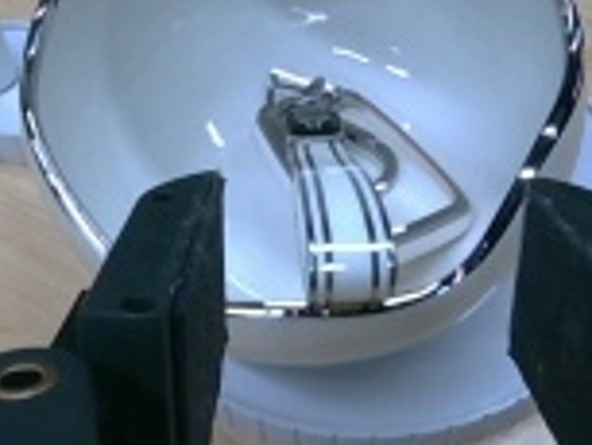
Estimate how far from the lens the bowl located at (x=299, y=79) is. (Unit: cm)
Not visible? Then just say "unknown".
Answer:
25.6 cm
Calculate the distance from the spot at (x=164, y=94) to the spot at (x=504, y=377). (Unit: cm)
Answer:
12.8 cm
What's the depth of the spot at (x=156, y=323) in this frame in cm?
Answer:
7.4 cm
